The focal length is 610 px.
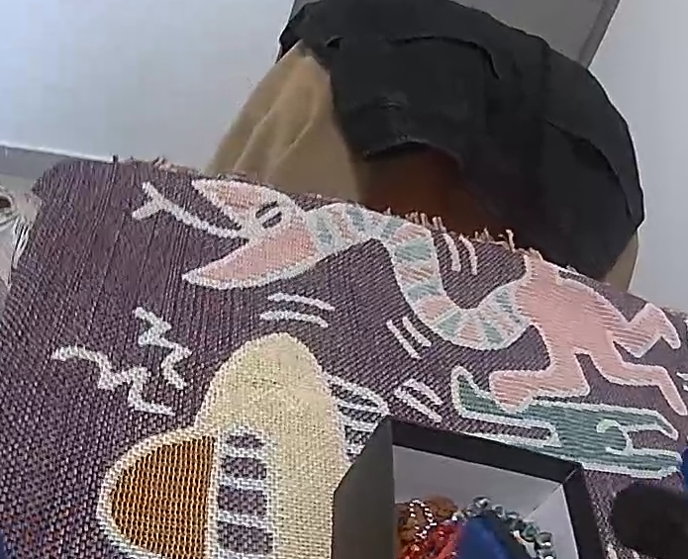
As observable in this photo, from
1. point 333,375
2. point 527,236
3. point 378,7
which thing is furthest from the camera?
point 527,236

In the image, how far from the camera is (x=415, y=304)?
42.2cm

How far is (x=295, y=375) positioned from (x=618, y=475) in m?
0.227

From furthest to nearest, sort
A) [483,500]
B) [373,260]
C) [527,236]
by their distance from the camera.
[527,236] > [373,260] > [483,500]

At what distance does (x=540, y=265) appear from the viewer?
49.5 centimetres

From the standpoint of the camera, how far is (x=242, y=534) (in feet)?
0.770

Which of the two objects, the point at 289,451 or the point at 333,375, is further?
the point at 333,375

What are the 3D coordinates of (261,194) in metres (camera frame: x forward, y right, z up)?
(0.418, -0.056, 0.059)

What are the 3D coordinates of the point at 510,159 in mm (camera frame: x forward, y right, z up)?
(673, 193, 138)

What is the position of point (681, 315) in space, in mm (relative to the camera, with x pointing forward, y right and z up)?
(579, 364, -27)

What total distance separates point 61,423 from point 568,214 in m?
0.602

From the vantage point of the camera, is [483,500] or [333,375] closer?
[483,500]

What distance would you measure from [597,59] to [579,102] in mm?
1176

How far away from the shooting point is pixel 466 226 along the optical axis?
667mm

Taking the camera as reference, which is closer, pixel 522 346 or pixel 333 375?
pixel 333 375

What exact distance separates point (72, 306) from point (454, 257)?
28.4cm

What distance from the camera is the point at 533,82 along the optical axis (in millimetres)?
675

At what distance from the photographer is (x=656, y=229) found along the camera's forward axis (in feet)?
4.506

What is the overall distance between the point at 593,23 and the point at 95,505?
1879mm

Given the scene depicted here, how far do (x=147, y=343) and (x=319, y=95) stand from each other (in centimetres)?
35.7

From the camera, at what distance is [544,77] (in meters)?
0.687

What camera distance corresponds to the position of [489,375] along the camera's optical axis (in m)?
0.389

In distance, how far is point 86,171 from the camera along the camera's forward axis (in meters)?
0.373
